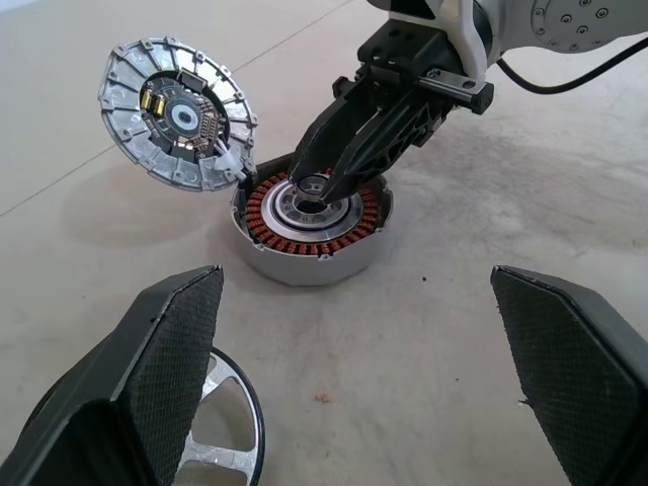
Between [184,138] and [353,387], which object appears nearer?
[353,387]

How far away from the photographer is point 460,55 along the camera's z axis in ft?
0.68

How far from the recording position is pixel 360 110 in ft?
0.75

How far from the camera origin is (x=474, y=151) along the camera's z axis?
1.014ft

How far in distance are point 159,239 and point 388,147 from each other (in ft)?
0.48

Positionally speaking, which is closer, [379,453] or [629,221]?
[379,453]

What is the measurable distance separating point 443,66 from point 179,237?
17.9cm

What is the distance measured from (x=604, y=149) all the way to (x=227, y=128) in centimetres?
28.9

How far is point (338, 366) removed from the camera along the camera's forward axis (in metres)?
0.19

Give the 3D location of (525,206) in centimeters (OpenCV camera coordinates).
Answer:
(13.4, -2.7, 26.6)

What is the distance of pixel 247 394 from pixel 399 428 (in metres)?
0.07

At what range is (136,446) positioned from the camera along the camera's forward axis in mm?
61

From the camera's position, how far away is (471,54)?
20.3cm

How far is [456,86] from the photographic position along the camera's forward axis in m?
0.19

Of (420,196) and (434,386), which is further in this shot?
(420,196)

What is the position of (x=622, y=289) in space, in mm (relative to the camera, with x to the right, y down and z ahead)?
(164, 24, 219)

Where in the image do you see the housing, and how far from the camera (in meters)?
(309, 218), 0.224 meters

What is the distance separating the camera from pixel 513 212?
262mm
